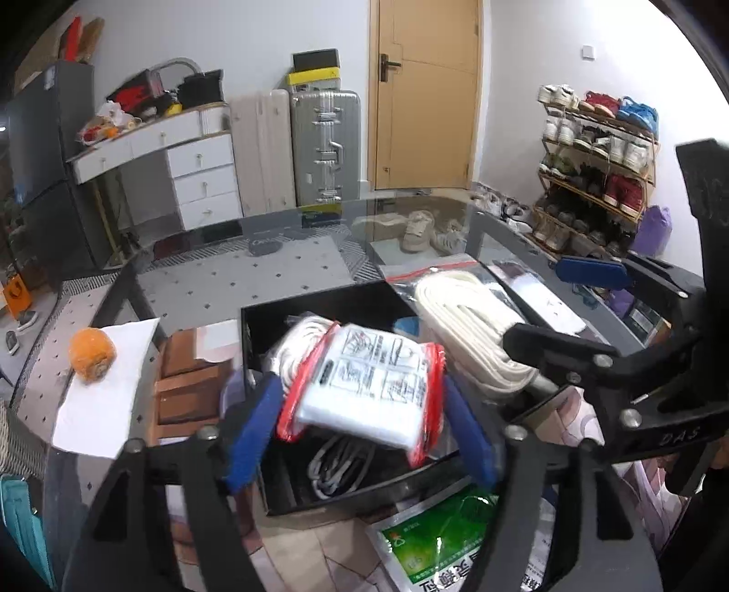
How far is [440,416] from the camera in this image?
107mm

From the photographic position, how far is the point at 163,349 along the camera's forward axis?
0.222 metres

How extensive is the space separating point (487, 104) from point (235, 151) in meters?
1.915

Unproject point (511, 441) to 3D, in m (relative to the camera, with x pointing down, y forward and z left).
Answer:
(0.039, 0.064, -0.042)

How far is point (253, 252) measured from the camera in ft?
1.228

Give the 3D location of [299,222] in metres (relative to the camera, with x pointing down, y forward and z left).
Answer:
(-0.138, 0.455, 0.106)

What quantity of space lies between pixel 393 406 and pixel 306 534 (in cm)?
10.4

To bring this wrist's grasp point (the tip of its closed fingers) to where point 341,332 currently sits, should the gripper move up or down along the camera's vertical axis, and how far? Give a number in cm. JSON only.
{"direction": "up", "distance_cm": 2.1}

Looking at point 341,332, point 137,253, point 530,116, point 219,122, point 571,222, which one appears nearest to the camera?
point 341,332

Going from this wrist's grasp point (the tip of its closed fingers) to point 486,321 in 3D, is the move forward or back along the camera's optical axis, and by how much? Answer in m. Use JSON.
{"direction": "forward", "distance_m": 0.023}

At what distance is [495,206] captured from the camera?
1598 mm

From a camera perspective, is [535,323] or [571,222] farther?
[571,222]

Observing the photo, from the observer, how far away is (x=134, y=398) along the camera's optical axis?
176 millimetres

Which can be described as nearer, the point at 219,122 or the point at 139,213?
the point at 219,122

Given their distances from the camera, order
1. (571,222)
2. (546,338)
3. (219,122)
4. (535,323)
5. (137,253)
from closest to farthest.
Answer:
(546,338), (535,323), (137,253), (219,122), (571,222)

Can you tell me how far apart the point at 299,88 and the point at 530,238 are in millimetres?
1554

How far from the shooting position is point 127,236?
1.400m

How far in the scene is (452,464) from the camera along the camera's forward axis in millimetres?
100

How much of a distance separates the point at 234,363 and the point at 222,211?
4.480 ft

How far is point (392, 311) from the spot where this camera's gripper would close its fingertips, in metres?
0.073

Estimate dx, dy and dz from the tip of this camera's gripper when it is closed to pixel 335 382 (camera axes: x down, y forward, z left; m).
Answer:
(-0.002, -0.020, 0.010)

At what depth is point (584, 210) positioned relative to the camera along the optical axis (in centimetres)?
109.7

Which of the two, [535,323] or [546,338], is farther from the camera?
[535,323]

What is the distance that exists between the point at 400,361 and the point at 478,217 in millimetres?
475

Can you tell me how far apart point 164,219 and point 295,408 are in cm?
212.2

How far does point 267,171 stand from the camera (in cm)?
124.1

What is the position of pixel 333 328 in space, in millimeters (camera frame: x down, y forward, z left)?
(12, 129, 13)
